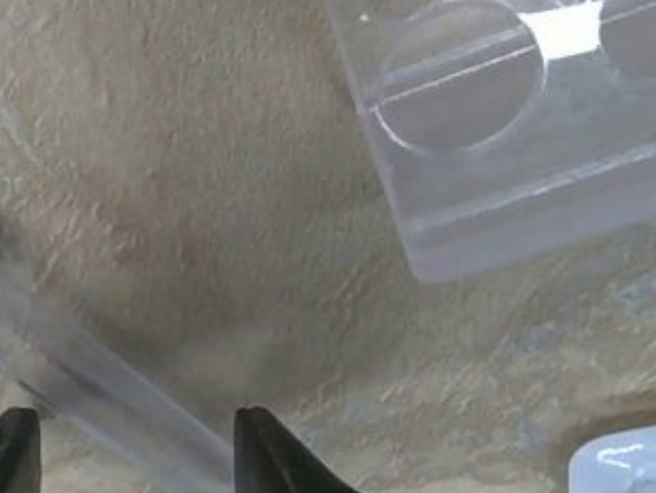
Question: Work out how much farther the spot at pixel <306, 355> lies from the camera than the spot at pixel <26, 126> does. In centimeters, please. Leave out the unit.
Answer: 3.0

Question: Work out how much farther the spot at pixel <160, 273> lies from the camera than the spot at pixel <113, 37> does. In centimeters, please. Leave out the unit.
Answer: 2.1

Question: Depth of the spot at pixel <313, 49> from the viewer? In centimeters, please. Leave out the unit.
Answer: 11.9

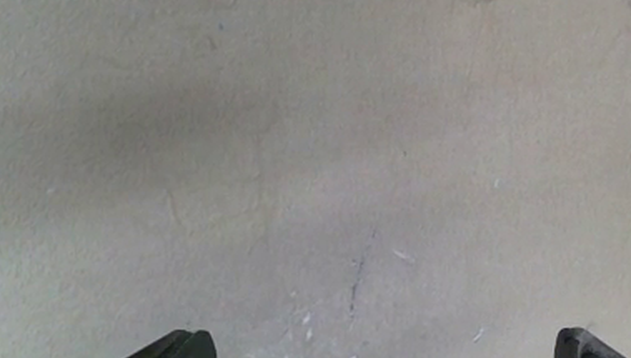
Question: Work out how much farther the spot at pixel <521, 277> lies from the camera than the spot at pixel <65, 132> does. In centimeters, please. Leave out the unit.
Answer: 6.6

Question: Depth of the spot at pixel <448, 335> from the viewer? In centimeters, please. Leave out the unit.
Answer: 26.3

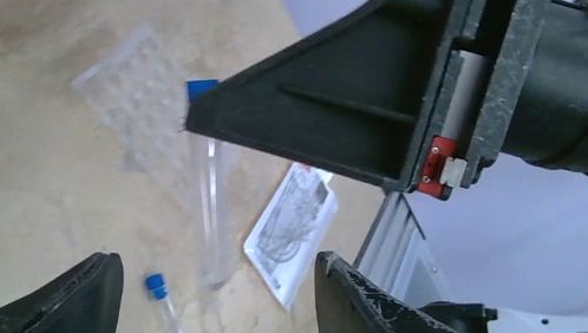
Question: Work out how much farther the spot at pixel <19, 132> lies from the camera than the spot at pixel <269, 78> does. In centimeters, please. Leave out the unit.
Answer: 13.6

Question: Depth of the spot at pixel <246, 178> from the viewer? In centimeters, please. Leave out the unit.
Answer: 48.9

